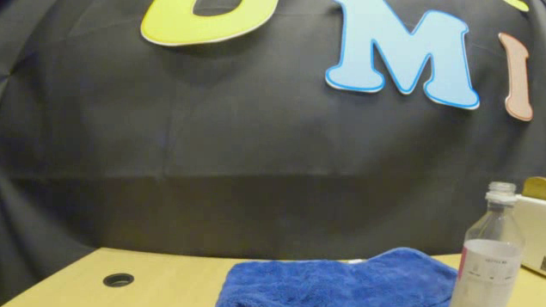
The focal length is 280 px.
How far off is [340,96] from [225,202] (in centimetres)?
32.7

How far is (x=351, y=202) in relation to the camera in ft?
1.72

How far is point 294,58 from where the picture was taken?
54.2 cm

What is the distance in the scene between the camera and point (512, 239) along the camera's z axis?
15.8cm

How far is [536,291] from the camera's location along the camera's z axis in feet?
0.81

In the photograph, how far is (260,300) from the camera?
0.916ft

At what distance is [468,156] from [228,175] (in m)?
0.54

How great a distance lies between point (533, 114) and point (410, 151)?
1.594 ft

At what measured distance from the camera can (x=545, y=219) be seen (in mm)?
323

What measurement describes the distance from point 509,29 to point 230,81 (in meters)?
0.86

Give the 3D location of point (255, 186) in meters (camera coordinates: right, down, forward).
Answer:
(-0.034, 0.070, 0.523)

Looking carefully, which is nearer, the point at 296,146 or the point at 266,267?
the point at 266,267

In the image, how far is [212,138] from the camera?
1.727 feet

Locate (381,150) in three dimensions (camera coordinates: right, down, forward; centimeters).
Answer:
(21.8, -1.1, 53.0)

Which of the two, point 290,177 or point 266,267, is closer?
point 266,267

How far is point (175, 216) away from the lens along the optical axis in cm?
52.1

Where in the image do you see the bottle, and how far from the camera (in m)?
[487, 280], 0.157 m
